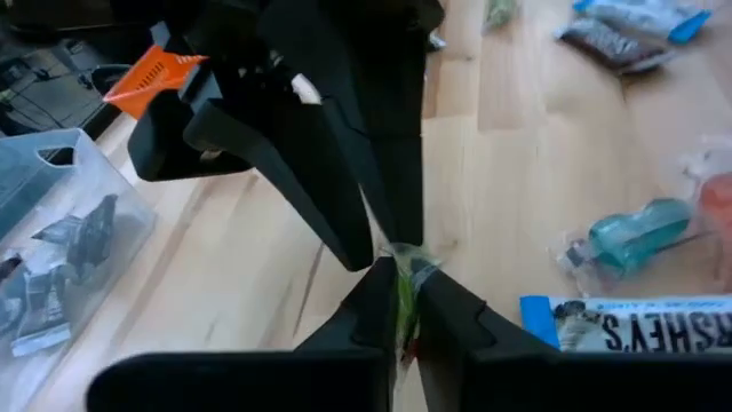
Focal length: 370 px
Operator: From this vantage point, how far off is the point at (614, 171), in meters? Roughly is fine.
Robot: 0.20 meters
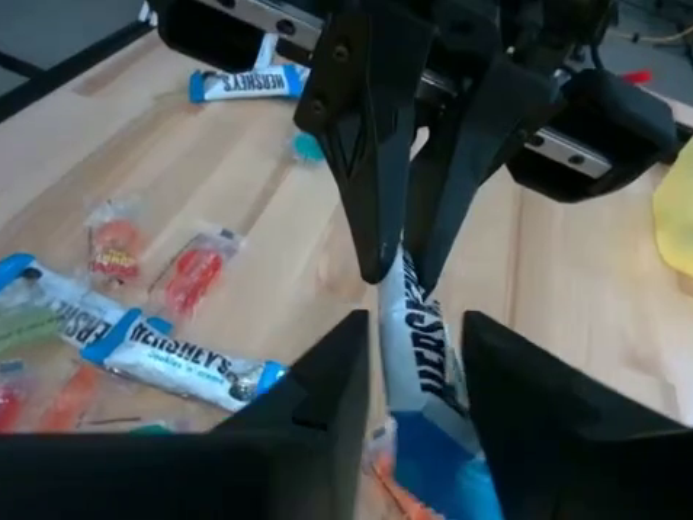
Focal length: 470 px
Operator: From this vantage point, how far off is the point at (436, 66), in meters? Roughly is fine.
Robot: 0.16 meters
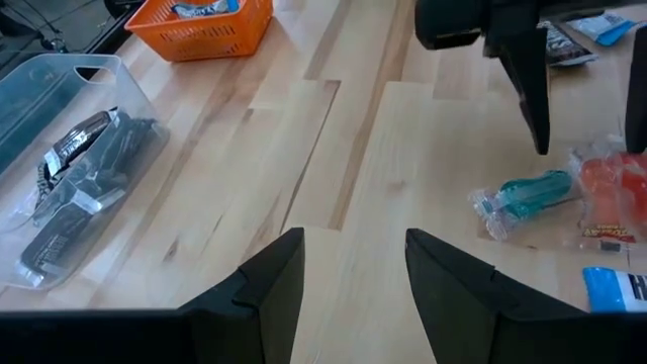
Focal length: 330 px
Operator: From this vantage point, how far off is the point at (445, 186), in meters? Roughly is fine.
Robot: 0.23 meters
